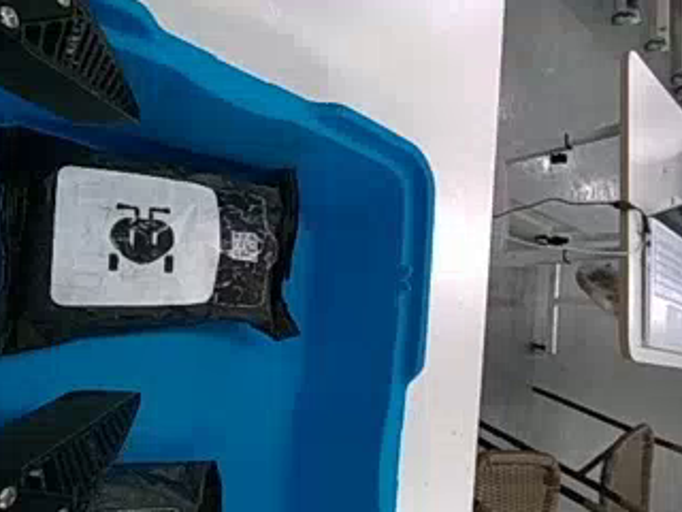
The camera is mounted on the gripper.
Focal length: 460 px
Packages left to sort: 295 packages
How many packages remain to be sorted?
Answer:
295 packages
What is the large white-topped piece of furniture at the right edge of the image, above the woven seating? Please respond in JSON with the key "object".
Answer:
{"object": "table"}
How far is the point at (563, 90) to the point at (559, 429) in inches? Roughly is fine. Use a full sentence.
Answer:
Measured point to point, the point at (563, 90) and the point at (559, 429) are 65 inches apart.
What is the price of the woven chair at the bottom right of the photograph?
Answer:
The price of the chair cannot be determined from the photograph.
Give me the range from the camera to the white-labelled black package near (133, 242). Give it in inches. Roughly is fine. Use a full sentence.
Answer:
The depth at the white-labelled black package near (133, 242) is 7 inches.
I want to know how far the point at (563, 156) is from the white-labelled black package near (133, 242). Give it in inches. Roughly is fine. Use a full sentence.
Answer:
Between the point at (563, 156) and the white-labelled black package near (133, 242), the distance is 43 inches.
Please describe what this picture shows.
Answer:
Two black gripper fingers extend from the left over a blue bin on a white surface, with a black package bearing a white label inside the bin, while a white table and woven chairs appear in the background at the right.
